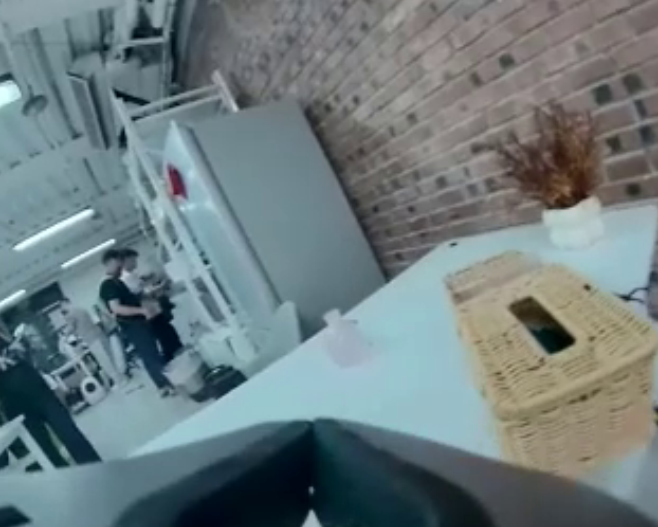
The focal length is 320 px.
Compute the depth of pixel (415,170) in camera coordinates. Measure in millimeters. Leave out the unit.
1110

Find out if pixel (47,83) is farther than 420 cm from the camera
No

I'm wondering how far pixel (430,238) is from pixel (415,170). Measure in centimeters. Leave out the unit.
26.8

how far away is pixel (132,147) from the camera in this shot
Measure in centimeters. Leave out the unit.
159.8

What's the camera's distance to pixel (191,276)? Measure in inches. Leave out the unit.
91.6

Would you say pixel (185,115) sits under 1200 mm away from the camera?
No

